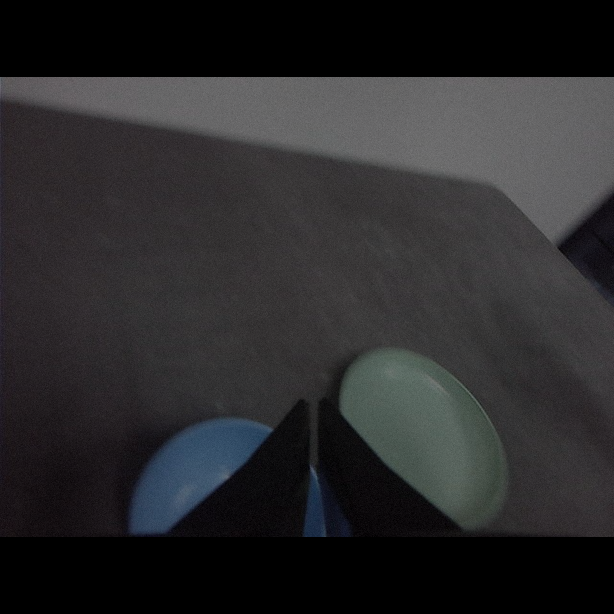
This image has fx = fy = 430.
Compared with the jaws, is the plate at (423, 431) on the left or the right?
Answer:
right
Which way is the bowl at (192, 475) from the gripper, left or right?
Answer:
left
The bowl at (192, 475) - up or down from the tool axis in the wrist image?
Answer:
down
